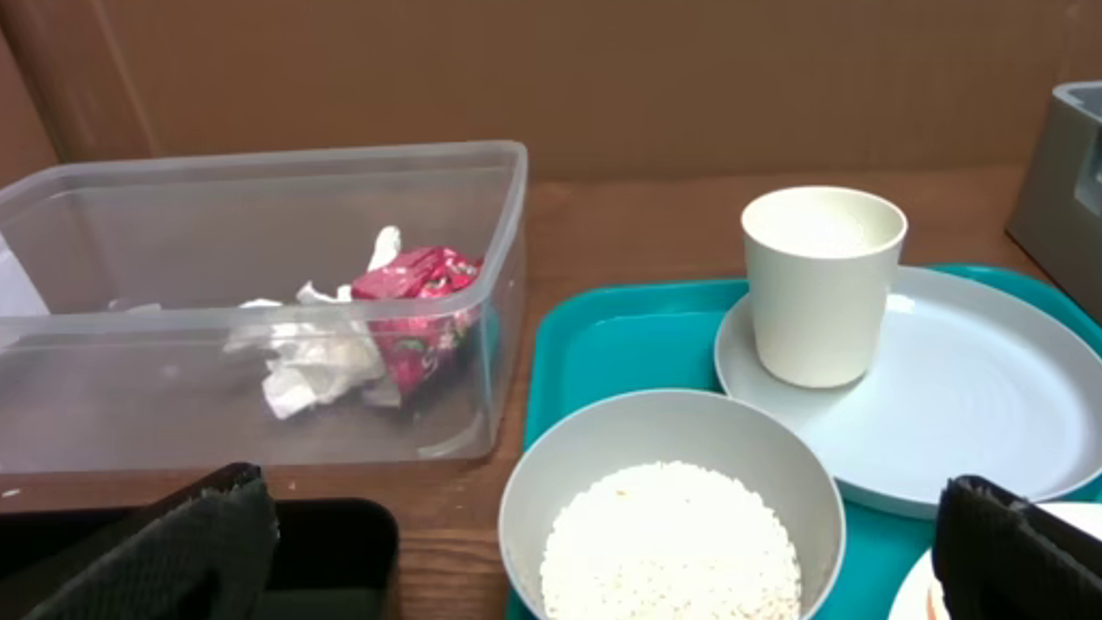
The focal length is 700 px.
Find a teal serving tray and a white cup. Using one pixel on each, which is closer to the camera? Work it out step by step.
Teal serving tray: pixel (627, 339), depth ≈ 41.1 cm
White cup: pixel (823, 231), depth ≈ 36.2 cm
Compare the depths: 36.2 < 41.1
Closer to the camera: white cup
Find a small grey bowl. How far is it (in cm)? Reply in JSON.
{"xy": [670, 425], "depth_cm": 30.0}
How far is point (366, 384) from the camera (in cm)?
30.3
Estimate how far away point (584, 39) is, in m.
0.579
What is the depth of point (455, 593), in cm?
27.6
